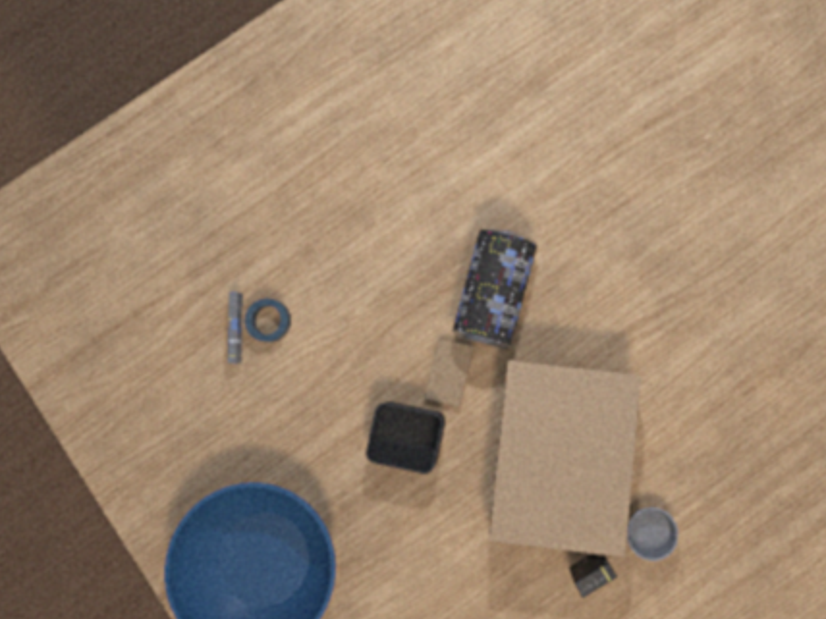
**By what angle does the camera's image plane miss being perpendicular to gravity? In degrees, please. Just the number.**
7

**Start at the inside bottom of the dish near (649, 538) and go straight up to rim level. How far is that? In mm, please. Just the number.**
19

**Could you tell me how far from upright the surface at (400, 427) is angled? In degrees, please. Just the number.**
90

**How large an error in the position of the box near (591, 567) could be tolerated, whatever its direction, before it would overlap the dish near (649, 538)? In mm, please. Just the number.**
27

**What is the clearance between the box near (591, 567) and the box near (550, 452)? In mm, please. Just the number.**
6

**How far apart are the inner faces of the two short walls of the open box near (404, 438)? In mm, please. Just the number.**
70

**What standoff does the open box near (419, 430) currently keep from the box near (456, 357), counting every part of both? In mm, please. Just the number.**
10

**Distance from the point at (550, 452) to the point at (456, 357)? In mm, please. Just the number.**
153

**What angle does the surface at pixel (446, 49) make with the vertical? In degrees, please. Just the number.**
90

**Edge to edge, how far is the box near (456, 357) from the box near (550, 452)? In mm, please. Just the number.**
40

